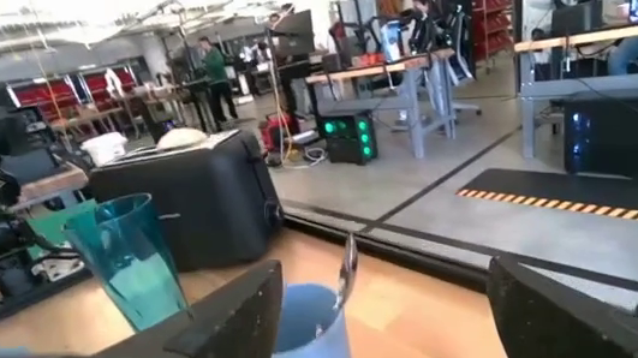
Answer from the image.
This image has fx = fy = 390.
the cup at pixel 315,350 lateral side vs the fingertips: left
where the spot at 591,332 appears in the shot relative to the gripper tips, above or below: below
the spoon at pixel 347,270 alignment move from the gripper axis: left: 0.8 cm; down: 7.0 cm
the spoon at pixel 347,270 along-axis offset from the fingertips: 13.2 cm
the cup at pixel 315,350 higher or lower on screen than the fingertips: lower
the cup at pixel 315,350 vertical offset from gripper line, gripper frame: down: 11.0 cm
